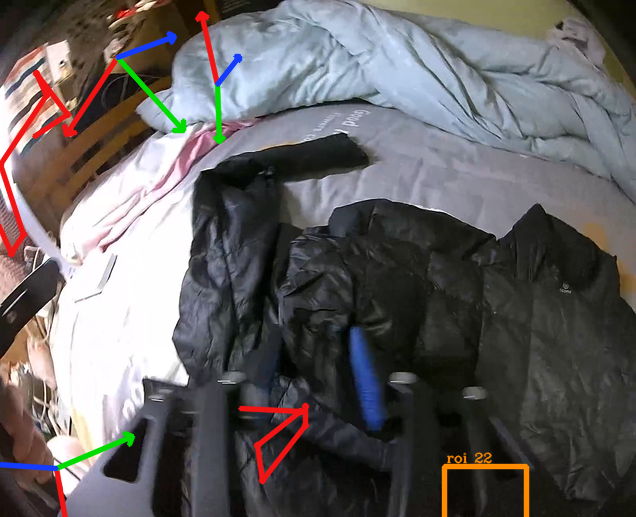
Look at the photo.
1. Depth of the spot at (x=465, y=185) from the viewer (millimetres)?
About 285 mm.
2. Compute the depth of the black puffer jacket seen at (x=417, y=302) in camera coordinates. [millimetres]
About 158 mm.
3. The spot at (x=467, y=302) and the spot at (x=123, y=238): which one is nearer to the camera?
The spot at (x=467, y=302).
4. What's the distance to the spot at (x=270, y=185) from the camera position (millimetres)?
About 302 mm.
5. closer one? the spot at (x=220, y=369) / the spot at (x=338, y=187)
The spot at (x=220, y=369).
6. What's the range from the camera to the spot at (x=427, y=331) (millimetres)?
About 151 mm.
